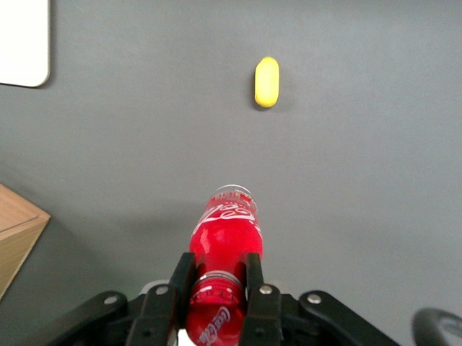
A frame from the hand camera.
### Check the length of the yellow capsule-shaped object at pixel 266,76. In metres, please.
Roughly 0.088 meters.

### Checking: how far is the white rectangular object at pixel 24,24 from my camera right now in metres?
Roughly 0.520 meters from the viewpoint.

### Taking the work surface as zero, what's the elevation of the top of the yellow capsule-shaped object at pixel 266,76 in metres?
It reaches 0.043 meters.

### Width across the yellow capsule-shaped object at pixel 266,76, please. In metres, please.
About 0.043 meters across.

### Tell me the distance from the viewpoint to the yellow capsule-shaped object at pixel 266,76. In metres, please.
Roughly 0.493 meters from the viewpoint.

